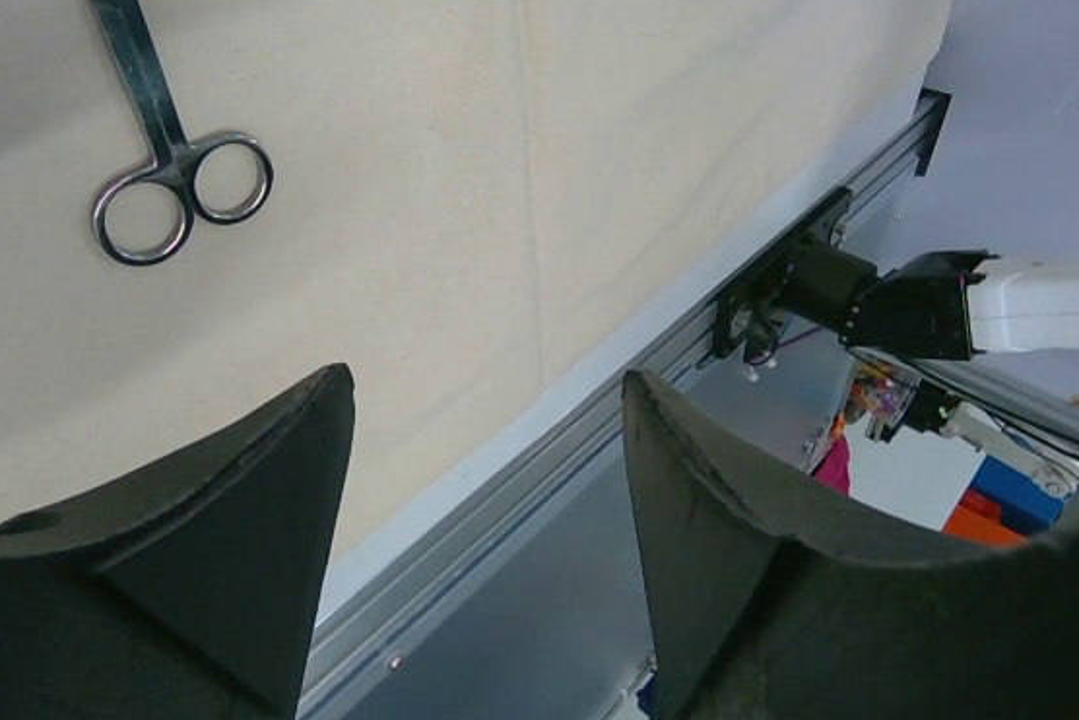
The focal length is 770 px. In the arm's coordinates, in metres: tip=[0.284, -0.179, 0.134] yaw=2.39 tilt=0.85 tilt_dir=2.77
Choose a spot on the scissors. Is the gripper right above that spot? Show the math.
Scissors: pixel (177, 158)
Where the gripper would land: (202, 191)
Offset right in the image ~ -0.004 m
Offset up in the image ~ 0.011 m
Image right, in the arm's axes = (cos(yaw), sin(yaw)) = (cos(2.39), sin(2.39)) = (-0.731, 0.683)
Image up, in the arm's axes = (-sin(yaw), cos(yaw)) = (-0.683, -0.731)
Move = offset right * image right + offset up * image up = -0.004 * (-0.731, 0.683) + 0.011 * (-0.683, -0.731) = (-0.005, -0.011) m
New position = tip + move = (0.284, -0.179) + (-0.005, -0.011) = (0.279, -0.190) m
Distance to move = sqrt((-0.005)**2 + (-0.011)**2) = 0.012 m
Lined up (within 0.02 m)? 0.012 < 0.02, so yes
